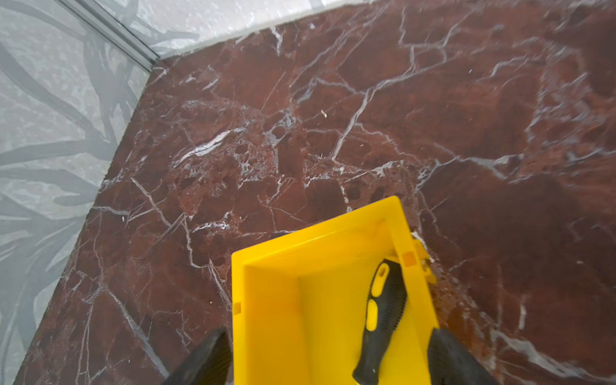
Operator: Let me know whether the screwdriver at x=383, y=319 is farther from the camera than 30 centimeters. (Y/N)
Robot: N
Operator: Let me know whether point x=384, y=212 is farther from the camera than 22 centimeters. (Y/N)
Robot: N
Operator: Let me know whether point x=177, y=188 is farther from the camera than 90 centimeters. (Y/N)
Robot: N
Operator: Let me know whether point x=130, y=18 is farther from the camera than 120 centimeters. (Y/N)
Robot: N
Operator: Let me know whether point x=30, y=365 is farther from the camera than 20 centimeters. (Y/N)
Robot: Y
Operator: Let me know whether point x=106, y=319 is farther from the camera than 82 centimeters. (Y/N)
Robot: N
